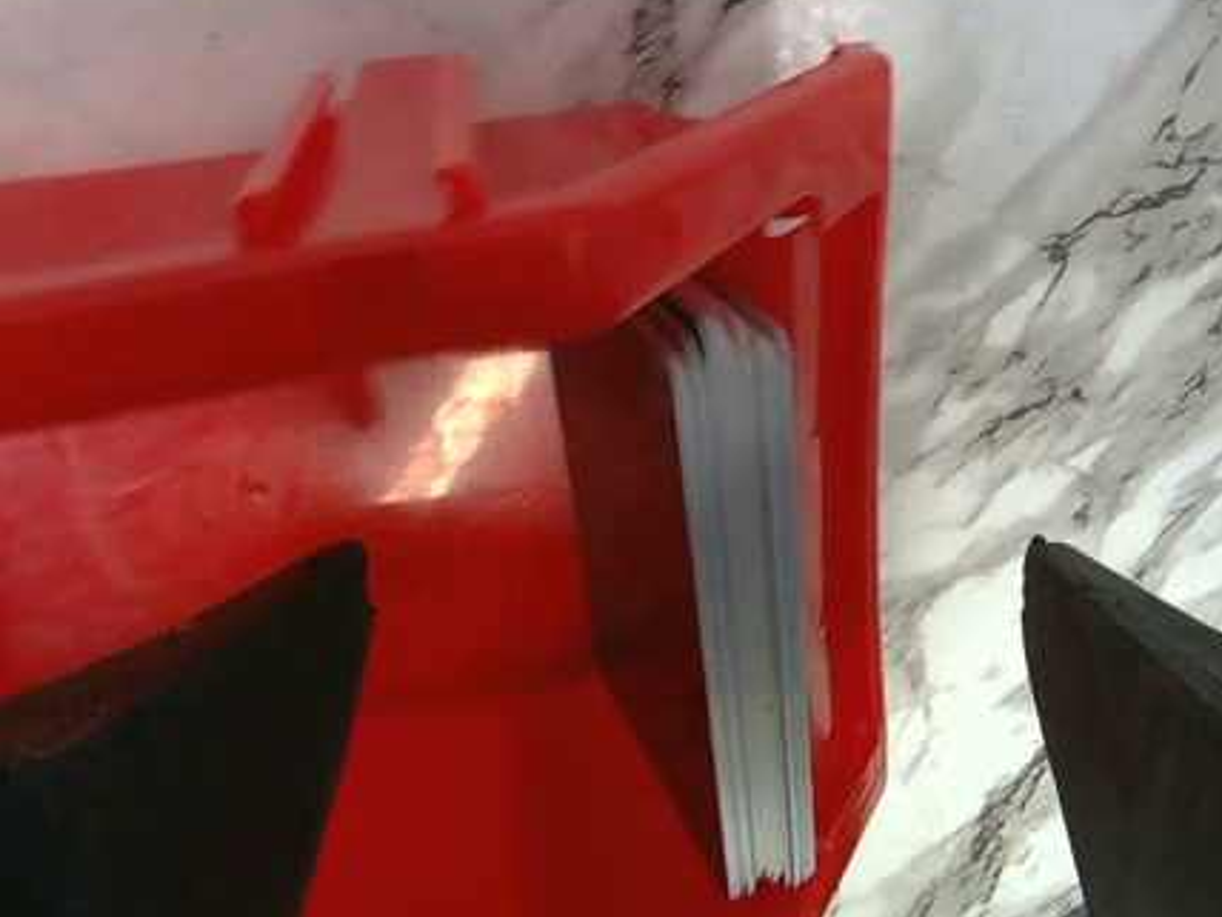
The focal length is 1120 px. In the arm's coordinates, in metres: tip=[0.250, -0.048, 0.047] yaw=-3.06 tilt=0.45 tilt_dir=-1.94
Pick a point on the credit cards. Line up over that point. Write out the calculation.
Credit cards: at (752, 592)
Where the gripper would land: (693, 574)
Error right in the picture ≈ 0.005 m
Error up in the picture ≈ 0.009 m
Picture right, in the arm's axes = (cos(yaw), sin(yaw)) = (cos(-3.06), sin(-3.06)) = (-0.997, -0.082)
Picture up, in the arm's axes = (-sin(yaw), cos(yaw)) = (0.082, -0.997)
Move = error right · picture right + error up · picture up = 0.005 · (-0.997, -0.082) + 0.009 · (0.082, -0.997) = (-0.004, -0.009) m
New position = tip + move = (0.250, -0.048) + (-0.004, -0.009) = (0.246, -0.057) m
Length of the move = √((-0.004)² + (-0.009)²) = 0.010 m
Lined up already (within 0.02 m)? 0.010 < 0.02, so yes
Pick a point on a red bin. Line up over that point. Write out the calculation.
Red bin: at (386, 221)
Where the gripper would land: (693, 574)
Error right in the picture ≈ -0.027 m
Error up in the picture ≈ 0.061 m
Picture right, in the arm's axes = (cos(yaw), sin(yaw)) = (cos(-3.06), sin(-3.06)) = (-0.997, -0.082)
Picture up, in the arm's axes = (-sin(yaw), cos(yaw)) = (0.082, -0.997)
Move = error right · picture right + error up · picture up = -0.027 · (-0.997, -0.082) + 0.061 · (0.082, -0.997) = (0.032, -0.059) m
New position = tip + move = (0.250, -0.048) + (0.032, -0.059) = (0.282, -0.107) m
Length of the move = √(0.032² + (-0.059)²) = 0.067 m
Lined up already (within 0.02 m)? 0.067 ≥ 0.02, so no
